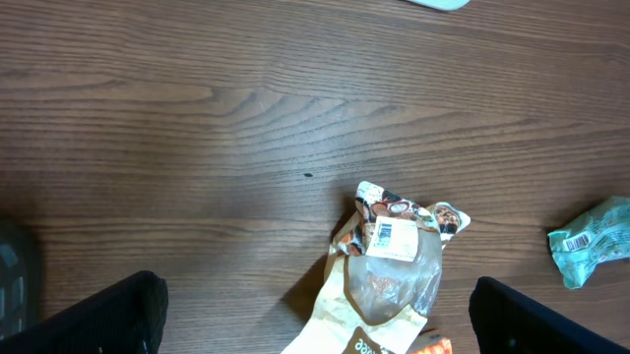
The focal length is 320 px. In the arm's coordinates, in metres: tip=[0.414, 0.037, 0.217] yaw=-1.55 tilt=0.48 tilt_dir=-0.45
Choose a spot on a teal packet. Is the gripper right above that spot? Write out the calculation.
Teal packet: at (589, 242)
Spot straight below the gripper: (262, 204)
Error right in the picture ≈ 0.382 m
Error up in the picture ≈ -0.048 m
Picture right, in the arm's axes = (cos(yaw), sin(yaw)) = (cos(-1.55), sin(-1.55)) = (0.021, -1.000)
Picture up, in the arm's axes = (-sin(yaw), cos(yaw)) = (1.000, 0.021)
Move = error right × picture right + error up × picture up = 0.382 × (0.021, -1.000) + (-0.048) × (1.000, 0.021) = (-0.040, -0.383) m
Target = tip + move = (0.414, 0.037) + (-0.040, -0.383) = (0.374, -0.346) m
Length of the move = √((-0.040)² + (-0.383)²) = 0.385 m
Lined up (within 0.02 m)? 0.385 ≥ 0.02, so no
